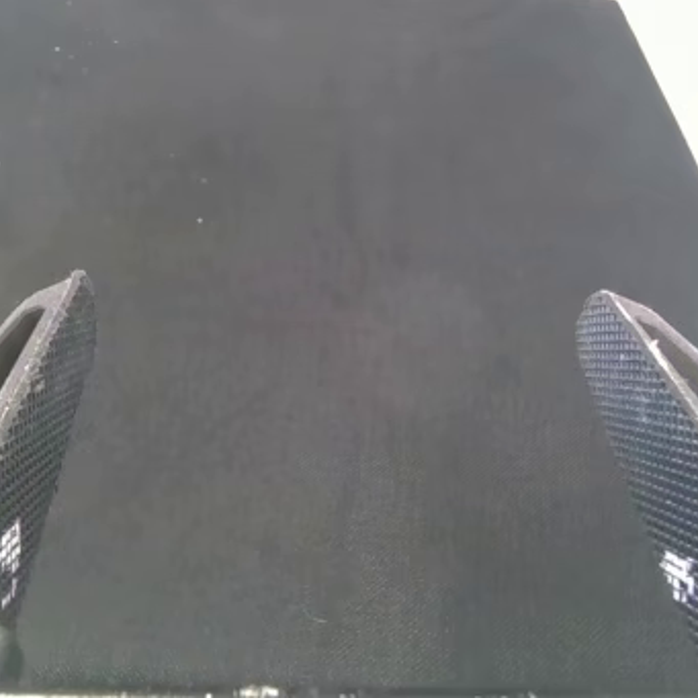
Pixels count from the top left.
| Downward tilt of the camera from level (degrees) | 54° |
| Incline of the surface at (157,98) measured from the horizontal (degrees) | 1° |
